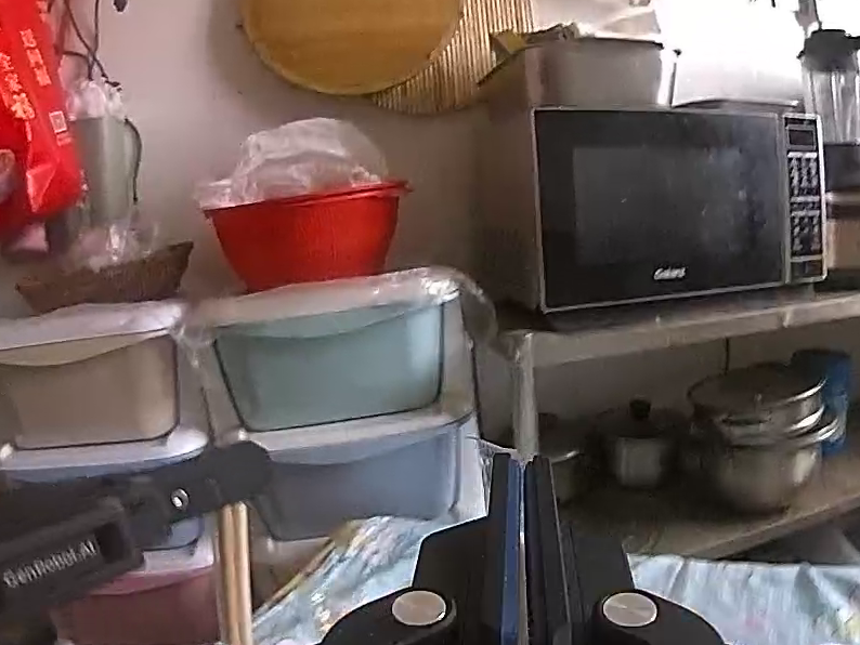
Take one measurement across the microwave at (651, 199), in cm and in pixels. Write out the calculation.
Real span: about 25.7 cm
Endpoints: (651, 107), (651, 300)
Span in pixels = 300 - 107 = 193 px
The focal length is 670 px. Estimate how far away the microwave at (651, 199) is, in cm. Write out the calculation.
Depth = focal length * real span / span in pixels = 670 * 25.7 / 193 = 89.2 cm
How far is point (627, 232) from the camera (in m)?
0.851
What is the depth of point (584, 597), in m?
0.086
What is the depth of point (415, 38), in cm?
103.7
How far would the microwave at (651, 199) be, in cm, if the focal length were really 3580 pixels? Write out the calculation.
Depth = focal length * real span / span in pixels = 3580 * 25.7 / 193 = 476.7 cm
